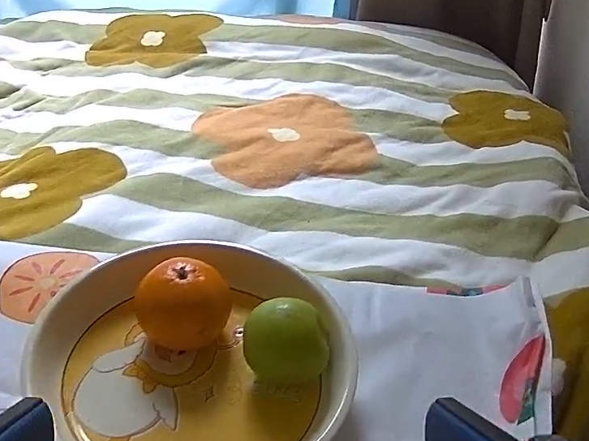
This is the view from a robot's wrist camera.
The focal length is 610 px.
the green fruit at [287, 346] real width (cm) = 5
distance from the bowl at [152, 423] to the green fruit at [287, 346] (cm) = 9
